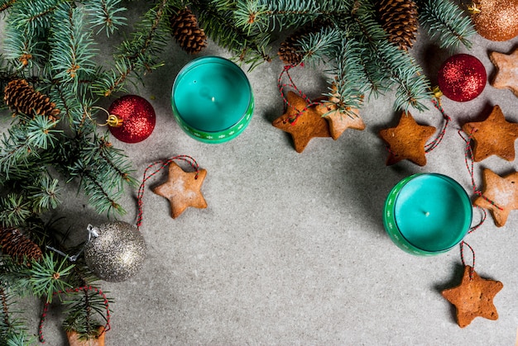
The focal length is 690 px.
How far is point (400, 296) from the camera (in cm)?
69.3
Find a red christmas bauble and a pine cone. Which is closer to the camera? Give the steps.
Red christmas bauble: at (462, 78), depth: about 66.8 cm
Pine cone: at (28, 100), depth: about 58.3 cm
Compare the depths: 58.3 < 66.8
Closer: pine cone
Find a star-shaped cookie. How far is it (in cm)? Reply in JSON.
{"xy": [302, 123], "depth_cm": 68.8}
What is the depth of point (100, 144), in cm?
63.6
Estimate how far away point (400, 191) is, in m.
0.650
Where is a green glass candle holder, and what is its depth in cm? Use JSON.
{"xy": [427, 214], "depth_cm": 65.8}
